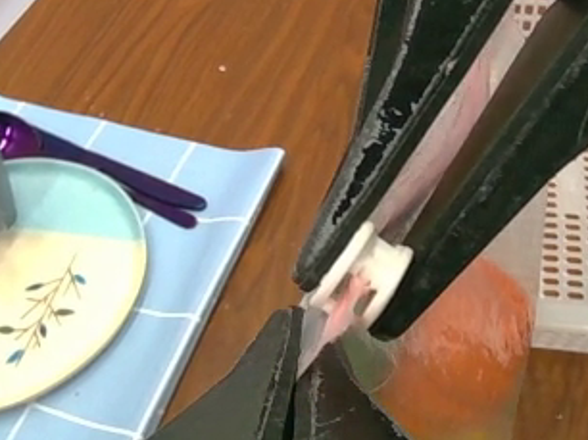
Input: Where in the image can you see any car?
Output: I don't see the car anywhere in the frame.
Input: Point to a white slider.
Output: <366, 269>
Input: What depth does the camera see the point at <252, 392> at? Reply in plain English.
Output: Depth: 4in.
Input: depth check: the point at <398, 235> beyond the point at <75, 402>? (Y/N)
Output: N
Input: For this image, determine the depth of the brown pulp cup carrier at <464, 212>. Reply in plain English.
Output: I can't tell, because I don't see any brown pulp cup carrier.
